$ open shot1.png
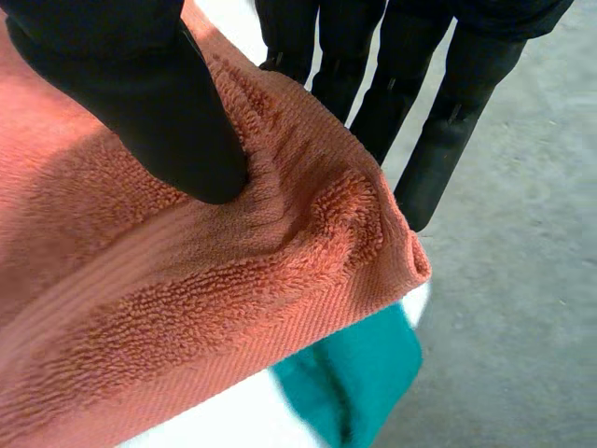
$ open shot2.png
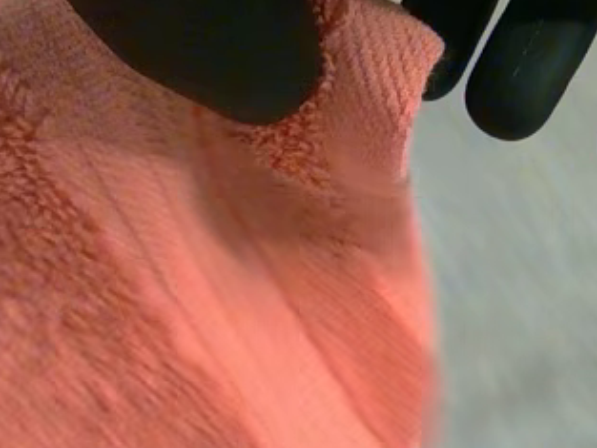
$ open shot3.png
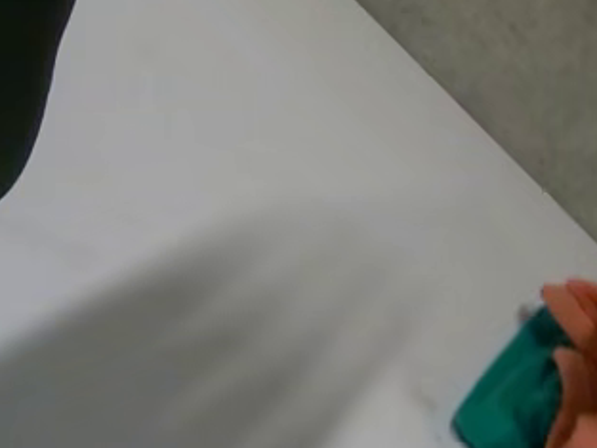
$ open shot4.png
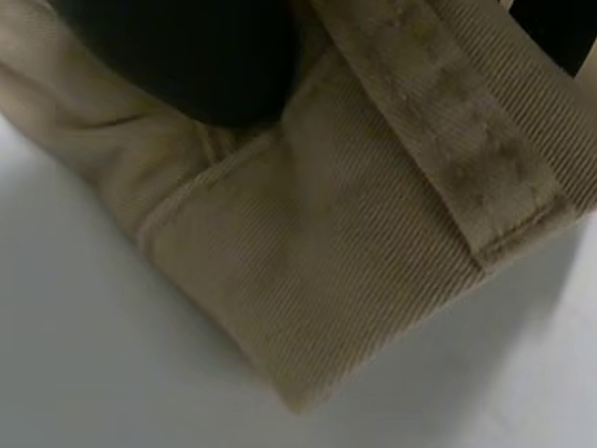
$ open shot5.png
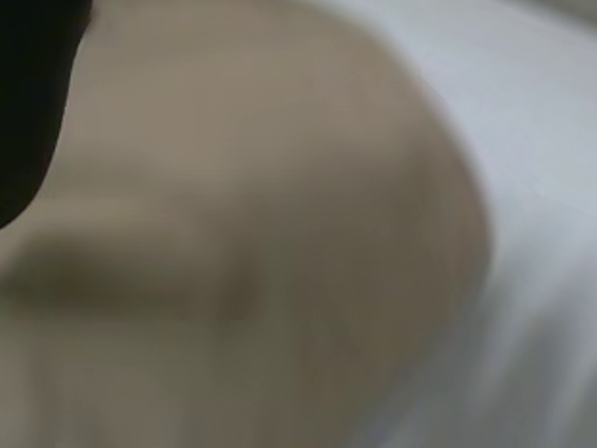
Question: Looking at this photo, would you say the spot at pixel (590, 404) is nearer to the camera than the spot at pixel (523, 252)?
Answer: Yep

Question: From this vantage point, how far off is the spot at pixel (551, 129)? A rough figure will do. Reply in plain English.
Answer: It's roughly 41 cm from the lens.

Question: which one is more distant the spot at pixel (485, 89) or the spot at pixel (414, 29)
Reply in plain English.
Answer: The more distant is the spot at pixel (414, 29).

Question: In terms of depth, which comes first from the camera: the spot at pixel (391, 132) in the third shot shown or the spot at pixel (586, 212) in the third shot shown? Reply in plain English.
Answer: The spot at pixel (391, 132) in the third shot shown is closer.

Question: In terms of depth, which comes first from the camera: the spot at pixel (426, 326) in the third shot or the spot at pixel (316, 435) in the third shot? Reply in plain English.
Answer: It looks like the spot at pixel (316, 435) in the third shot is nearer.

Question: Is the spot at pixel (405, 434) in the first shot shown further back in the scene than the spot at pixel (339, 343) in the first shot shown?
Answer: Yep

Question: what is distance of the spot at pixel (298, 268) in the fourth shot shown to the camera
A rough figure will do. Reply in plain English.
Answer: It's about 11 cm away.

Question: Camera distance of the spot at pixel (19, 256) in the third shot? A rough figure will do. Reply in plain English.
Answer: The spot at pixel (19, 256) in the third shot sits about 26 cm away.

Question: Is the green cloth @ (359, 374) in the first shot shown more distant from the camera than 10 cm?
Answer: Yep

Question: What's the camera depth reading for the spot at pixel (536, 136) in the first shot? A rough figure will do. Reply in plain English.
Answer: I'd say 55 cm.

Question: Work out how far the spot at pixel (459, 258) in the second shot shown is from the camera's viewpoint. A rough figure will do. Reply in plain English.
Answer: About 67 cm from the camera.

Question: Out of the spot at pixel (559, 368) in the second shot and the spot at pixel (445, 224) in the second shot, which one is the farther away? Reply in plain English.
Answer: Probably the spot at pixel (445, 224) in the second shot.

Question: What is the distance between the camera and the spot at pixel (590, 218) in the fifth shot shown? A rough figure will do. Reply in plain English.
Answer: 34 cm.

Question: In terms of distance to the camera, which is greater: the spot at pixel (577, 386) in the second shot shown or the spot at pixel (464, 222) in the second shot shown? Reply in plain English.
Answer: The farther one is the spot at pixel (464, 222) in the second shot shown.

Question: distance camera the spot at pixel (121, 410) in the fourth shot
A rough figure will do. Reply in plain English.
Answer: Depth: 11 cm.

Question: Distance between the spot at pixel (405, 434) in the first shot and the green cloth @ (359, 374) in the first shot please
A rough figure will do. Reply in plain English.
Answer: Around 71 cm, point to point.

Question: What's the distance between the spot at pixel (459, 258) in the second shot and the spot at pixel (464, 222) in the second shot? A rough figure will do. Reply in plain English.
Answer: I'd say 3 cm.

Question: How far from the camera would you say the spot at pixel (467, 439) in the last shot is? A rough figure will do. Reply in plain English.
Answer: I'd say 22 cm.

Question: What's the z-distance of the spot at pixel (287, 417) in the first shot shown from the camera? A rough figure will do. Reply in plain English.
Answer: The spot at pixel (287, 417) in the first shot shown sits about 35 cm away.

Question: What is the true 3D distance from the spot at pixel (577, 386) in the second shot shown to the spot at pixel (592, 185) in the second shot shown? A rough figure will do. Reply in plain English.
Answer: I'd say 17 cm.

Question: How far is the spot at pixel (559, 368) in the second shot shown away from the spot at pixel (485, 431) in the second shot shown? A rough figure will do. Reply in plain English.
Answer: It's about 8 cm.

